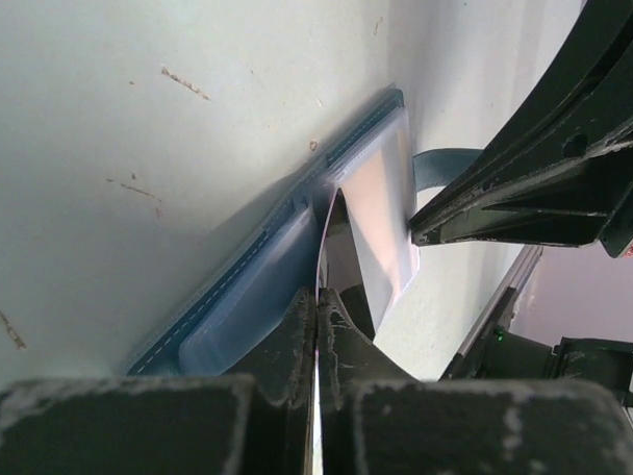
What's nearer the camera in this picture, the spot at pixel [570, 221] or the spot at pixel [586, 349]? The spot at pixel [570, 221].
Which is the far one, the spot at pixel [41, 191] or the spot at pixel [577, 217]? The spot at pixel [577, 217].
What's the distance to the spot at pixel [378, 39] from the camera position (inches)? 7.0 inches.
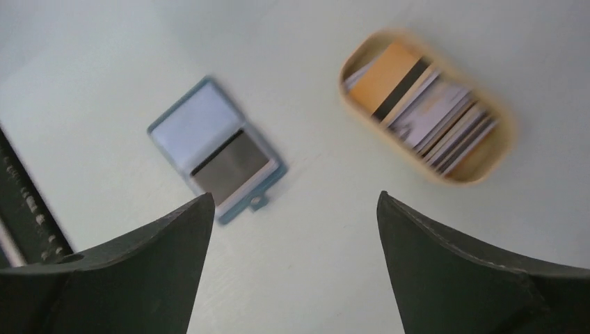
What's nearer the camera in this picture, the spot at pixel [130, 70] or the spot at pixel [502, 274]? The spot at pixel [502, 274].
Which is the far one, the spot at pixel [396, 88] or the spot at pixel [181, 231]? The spot at pixel [396, 88].
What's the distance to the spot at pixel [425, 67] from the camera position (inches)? 12.7 inches.
